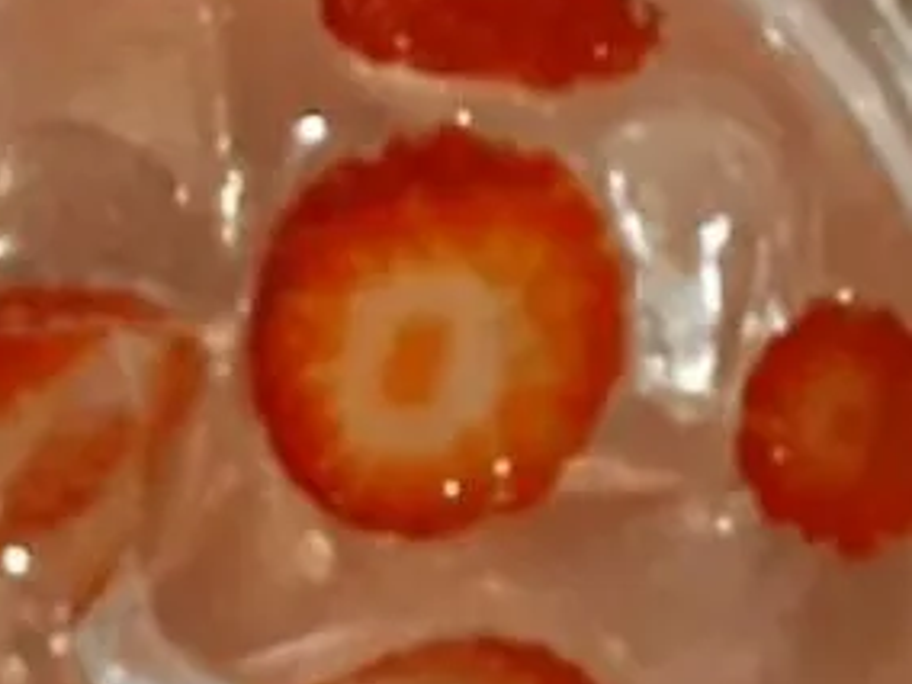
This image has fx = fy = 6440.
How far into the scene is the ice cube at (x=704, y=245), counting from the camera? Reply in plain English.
Estimated at 0.407m.

